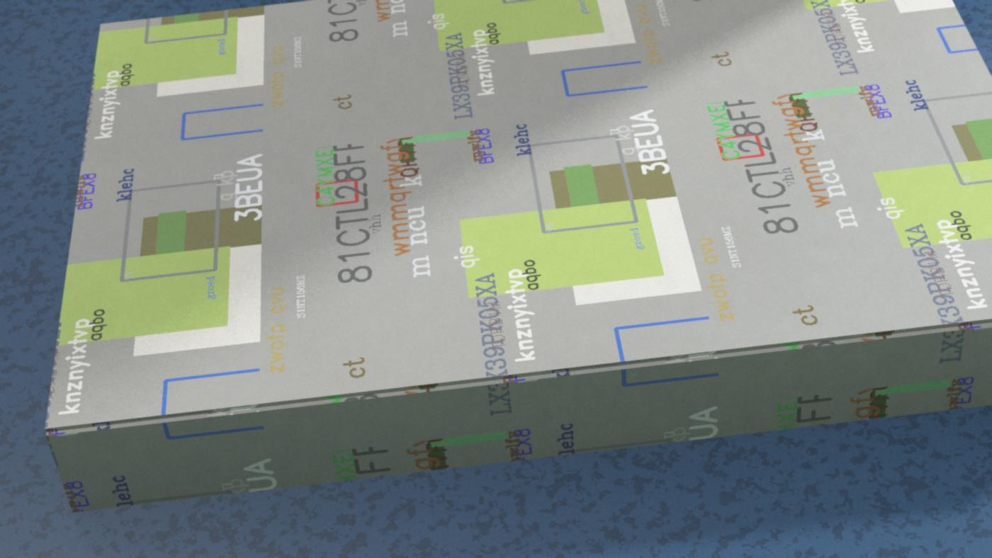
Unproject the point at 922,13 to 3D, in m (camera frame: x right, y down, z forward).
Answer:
(0.098, -0.061, 0.408)

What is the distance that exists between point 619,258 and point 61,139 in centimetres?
15.7

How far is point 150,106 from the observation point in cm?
40.3

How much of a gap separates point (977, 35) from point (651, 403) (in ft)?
0.521

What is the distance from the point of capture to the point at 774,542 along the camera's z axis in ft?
1.067

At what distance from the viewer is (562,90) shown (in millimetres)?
396

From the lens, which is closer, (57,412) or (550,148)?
(57,412)

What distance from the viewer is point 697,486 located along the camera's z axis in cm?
33.7

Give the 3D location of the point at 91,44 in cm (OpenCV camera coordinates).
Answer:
(-10.5, -6.1, 46.5)

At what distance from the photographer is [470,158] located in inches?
14.97

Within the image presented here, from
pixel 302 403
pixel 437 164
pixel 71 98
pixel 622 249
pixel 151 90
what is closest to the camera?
pixel 302 403

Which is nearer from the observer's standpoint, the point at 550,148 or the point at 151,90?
the point at 550,148

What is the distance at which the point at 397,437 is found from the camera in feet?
1.107

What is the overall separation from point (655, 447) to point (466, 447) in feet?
0.121

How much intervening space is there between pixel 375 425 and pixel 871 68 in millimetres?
142

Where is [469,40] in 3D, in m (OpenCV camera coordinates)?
(-0.006, -0.055, 0.413)

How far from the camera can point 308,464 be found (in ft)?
1.117

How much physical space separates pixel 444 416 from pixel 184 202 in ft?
0.267

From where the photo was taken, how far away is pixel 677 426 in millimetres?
343

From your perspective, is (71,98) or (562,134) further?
(71,98)

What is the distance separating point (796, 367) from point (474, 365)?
0.060 metres

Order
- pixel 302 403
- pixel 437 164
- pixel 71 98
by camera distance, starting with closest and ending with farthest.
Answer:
pixel 302 403, pixel 437 164, pixel 71 98

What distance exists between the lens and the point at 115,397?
334 millimetres
